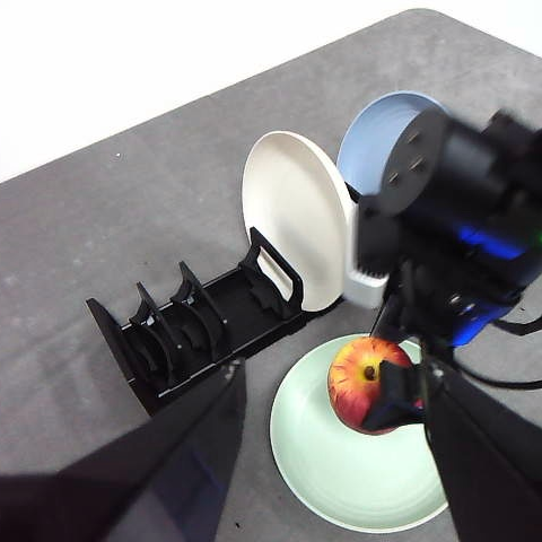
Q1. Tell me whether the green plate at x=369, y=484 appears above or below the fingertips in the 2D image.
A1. below

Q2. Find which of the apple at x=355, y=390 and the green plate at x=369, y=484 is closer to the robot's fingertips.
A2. the apple

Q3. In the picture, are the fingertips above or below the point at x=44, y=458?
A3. above

